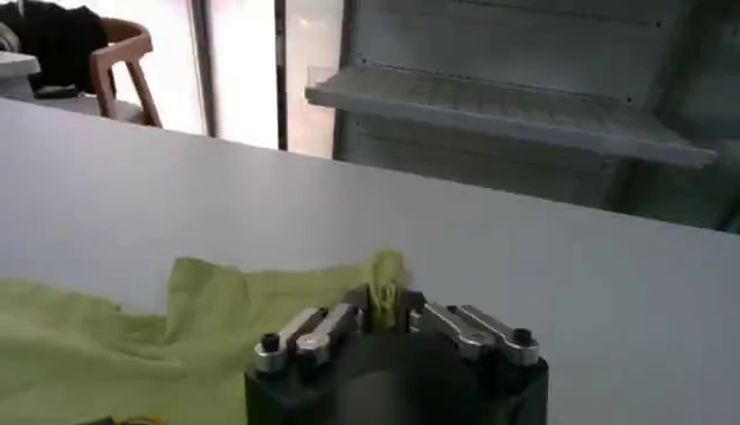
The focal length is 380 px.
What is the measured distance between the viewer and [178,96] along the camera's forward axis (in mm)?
1769

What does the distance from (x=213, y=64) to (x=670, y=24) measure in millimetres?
1595

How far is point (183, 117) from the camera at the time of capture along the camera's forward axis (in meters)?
1.814

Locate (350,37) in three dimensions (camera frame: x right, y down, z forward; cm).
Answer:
(-6.4, -49.4, 103.4)

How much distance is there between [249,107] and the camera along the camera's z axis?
169.4cm

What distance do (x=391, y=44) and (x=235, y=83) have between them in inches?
34.74

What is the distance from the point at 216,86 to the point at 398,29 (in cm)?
98.7

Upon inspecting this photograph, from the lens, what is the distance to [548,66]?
1010 mm

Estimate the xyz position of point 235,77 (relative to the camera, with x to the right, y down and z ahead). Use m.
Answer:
(-0.597, -0.610, 1.636)

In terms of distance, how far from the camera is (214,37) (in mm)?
1564

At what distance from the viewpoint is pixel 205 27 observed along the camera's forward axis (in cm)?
155.4

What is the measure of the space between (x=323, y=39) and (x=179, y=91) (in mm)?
1064

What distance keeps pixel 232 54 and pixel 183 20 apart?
9.73 inches

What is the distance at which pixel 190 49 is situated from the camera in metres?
1.626

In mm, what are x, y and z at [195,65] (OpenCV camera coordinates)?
(-770, -668, 1640)

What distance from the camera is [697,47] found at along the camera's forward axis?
0.954m

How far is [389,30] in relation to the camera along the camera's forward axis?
108.1cm
